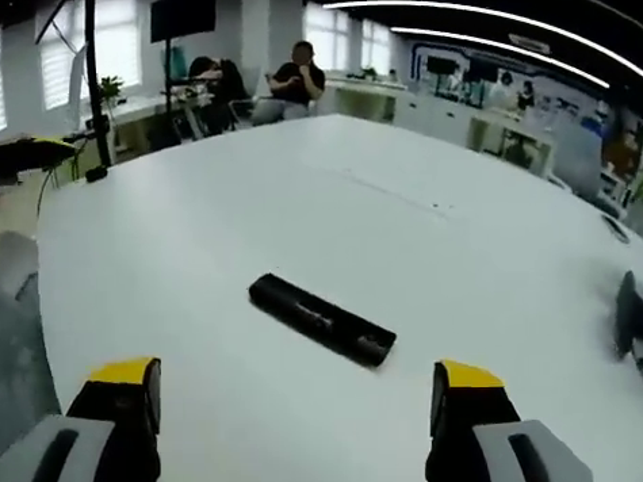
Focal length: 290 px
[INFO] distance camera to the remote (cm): 25.0
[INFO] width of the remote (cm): 3.7
